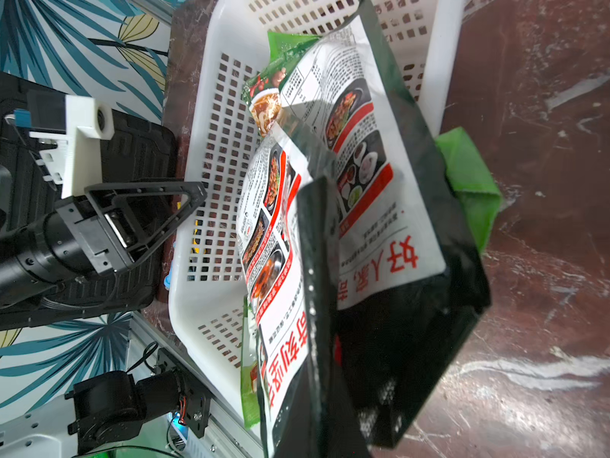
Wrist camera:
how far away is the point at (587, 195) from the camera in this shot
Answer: around 0.155 m
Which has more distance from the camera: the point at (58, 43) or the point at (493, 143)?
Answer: the point at (58, 43)
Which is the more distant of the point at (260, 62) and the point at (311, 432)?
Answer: the point at (260, 62)
